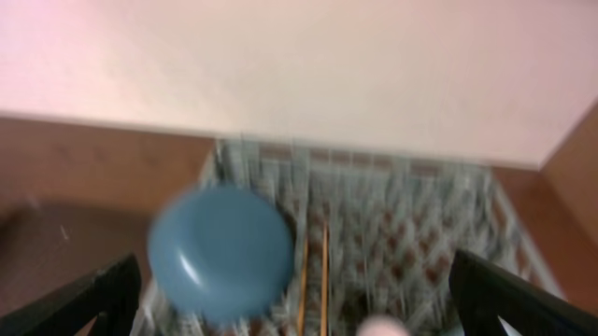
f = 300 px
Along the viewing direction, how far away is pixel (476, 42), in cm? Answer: 54.0 centimeters
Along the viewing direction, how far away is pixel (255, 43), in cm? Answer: 57.1 centimeters
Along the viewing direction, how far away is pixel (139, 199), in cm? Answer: 55.9 centimeters
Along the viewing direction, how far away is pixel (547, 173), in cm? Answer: 69.7 centimeters
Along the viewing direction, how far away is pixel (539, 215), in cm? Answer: 60.5 centimeters
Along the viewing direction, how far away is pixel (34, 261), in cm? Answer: 45.3 centimeters
